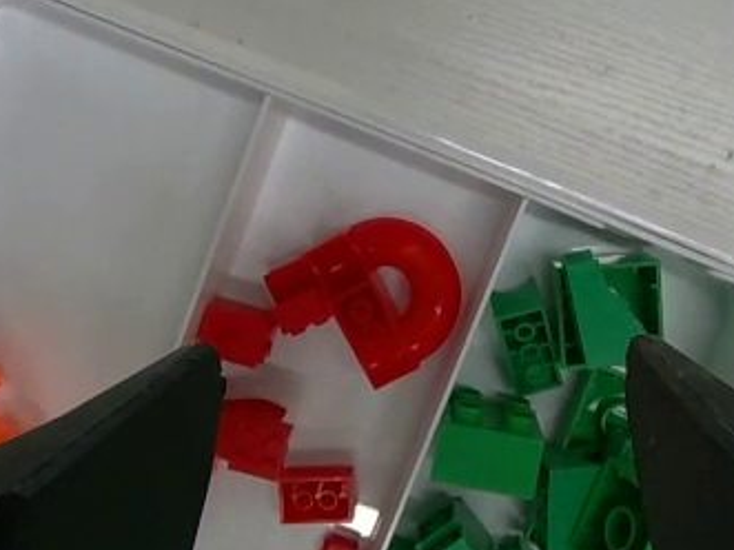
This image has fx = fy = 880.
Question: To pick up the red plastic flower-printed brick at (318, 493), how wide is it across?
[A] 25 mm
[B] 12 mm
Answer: A

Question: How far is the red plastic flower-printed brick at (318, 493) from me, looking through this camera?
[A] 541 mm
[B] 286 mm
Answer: B

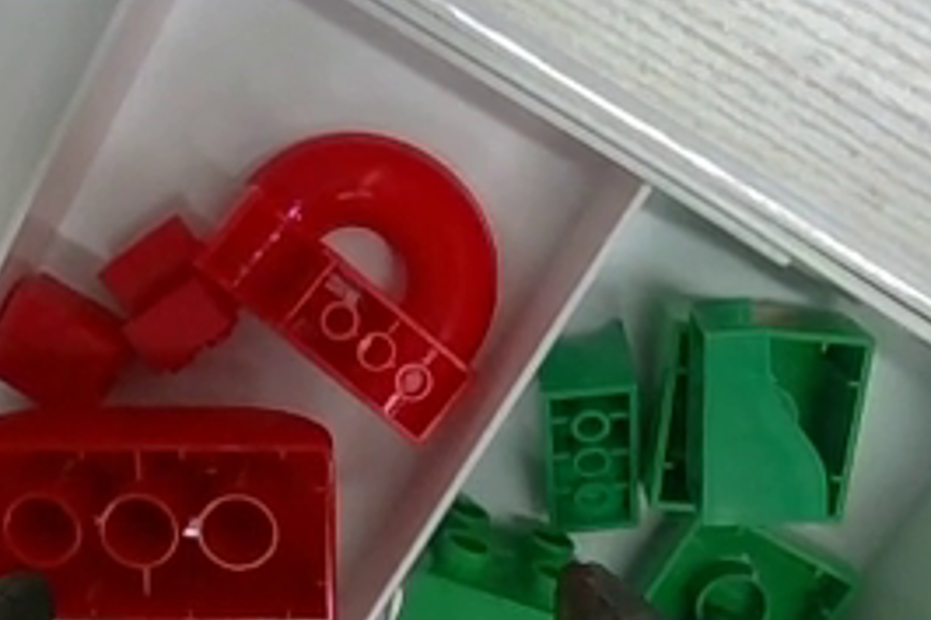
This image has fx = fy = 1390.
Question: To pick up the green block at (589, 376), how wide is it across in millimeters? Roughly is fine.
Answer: 16 mm

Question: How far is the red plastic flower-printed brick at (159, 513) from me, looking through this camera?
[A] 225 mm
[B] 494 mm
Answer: A

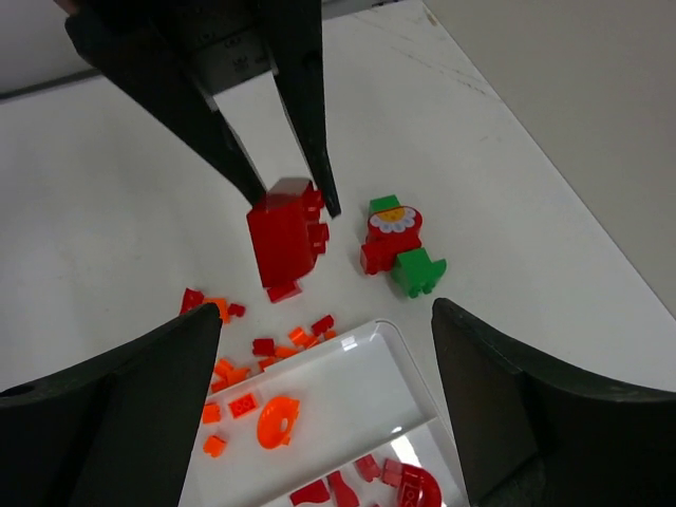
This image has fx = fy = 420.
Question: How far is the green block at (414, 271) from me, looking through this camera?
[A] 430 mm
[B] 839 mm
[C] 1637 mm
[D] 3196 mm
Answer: A

